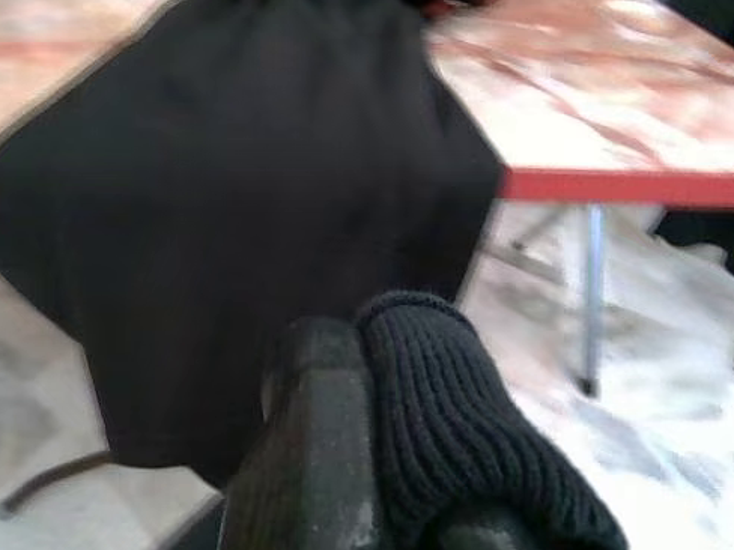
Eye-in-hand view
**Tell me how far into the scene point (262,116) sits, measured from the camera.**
0.247 m.

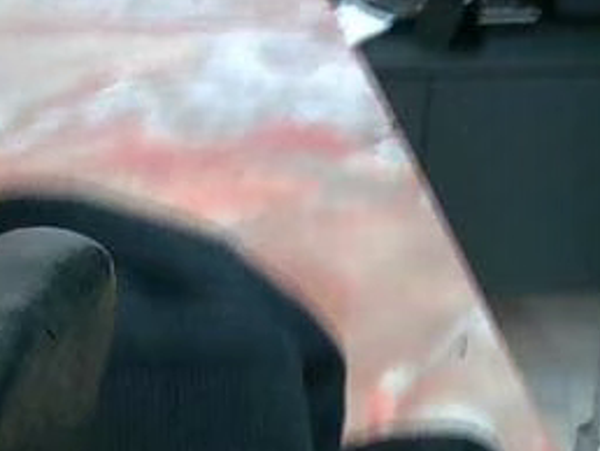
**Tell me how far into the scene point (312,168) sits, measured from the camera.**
0.447 m.

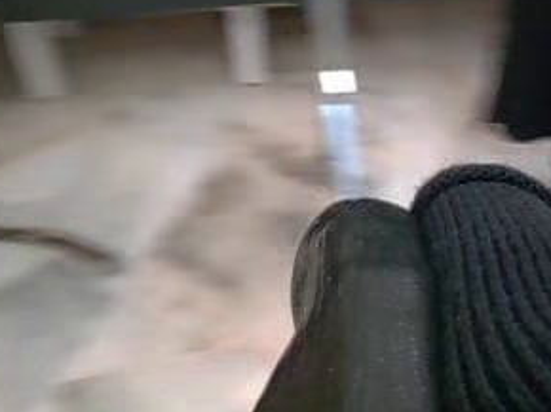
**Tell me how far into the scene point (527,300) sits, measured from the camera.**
0.065 m.

